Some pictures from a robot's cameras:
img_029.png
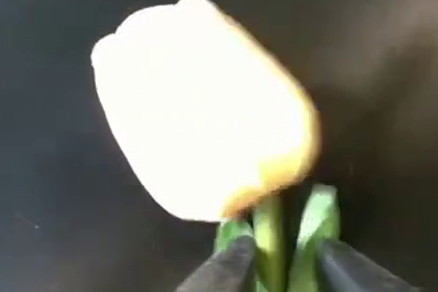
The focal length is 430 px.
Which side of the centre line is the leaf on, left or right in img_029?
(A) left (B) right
B
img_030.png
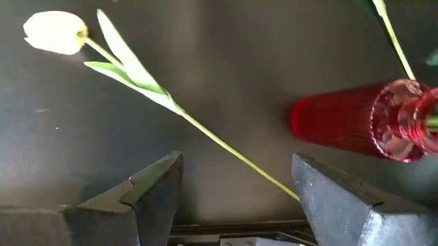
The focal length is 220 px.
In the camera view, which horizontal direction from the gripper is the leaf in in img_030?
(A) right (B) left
B
